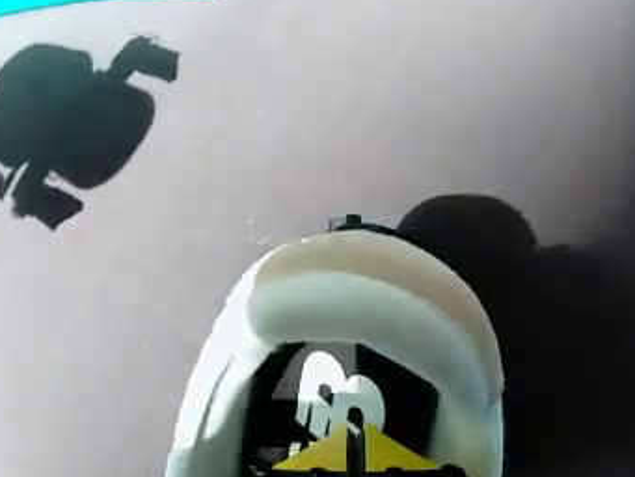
Range to point column 88, row 250 in centimetres? Reply in plain English.
The camera is 19 centimeters from point column 88, row 250.
Range to point column 570, row 123 in centimetres? Reply in plain English.
The camera is 19 centimeters from point column 570, row 123.
Range to point column 498, row 129 in centimetres? Reply in plain English.
The camera is 19 centimeters from point column 498, row 129.
Range to point column 270, row 118 in centimetres? Reply in plain English.
The camera is 20 centimeters from point column 270, row 118.
Range to point column 373, row 15 in centimetres? Reply in plain English.
The camera is 22 centimeters from point column 373, row 15.
Range to point column 526, row 302 in centimetres? Reply in plain English.
The camera is 16 centimeters from point column 526, row 302.
